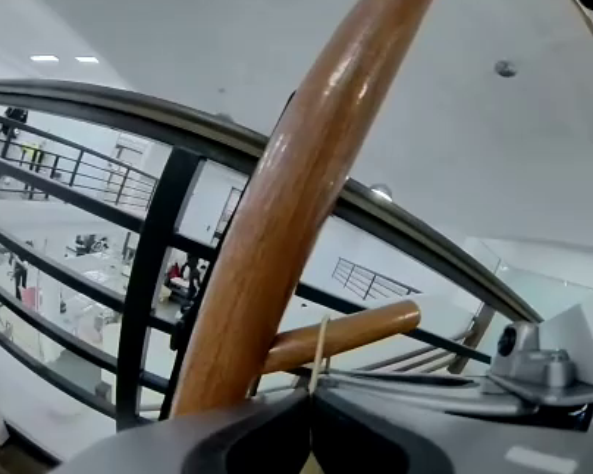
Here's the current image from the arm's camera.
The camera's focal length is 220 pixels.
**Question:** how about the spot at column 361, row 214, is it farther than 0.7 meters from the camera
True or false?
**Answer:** False.

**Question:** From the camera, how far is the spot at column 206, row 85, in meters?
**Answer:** About 3.492 meters.

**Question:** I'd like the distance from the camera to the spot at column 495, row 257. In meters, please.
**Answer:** About 3.091 meters.

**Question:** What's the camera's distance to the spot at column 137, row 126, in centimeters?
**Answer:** About 38.2 centimeters.

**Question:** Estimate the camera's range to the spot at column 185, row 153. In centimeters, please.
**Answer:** About 39.2 centimeters.

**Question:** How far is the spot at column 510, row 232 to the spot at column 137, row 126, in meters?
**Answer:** About 3.406 meters.

